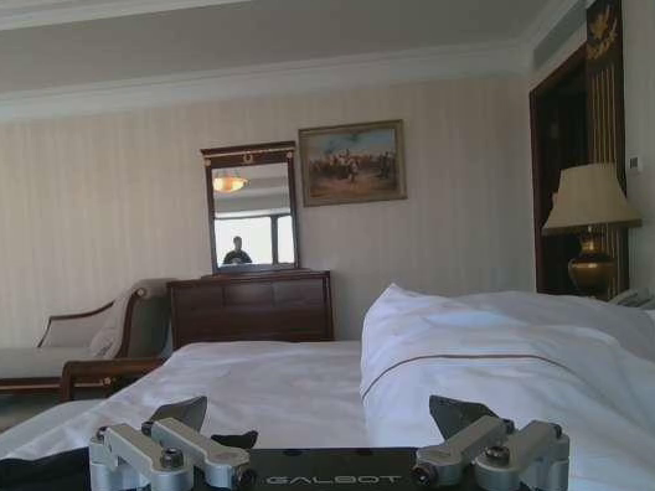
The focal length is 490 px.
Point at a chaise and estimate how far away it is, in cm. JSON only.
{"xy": [114, 340], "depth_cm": 329.8}
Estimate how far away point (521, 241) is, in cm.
367.4
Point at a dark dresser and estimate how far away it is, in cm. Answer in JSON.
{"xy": [274, 305], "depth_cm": 339.2}
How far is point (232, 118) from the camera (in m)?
3.817
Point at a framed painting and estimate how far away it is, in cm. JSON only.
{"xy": [352, 163], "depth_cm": 374.4}
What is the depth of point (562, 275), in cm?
349.7
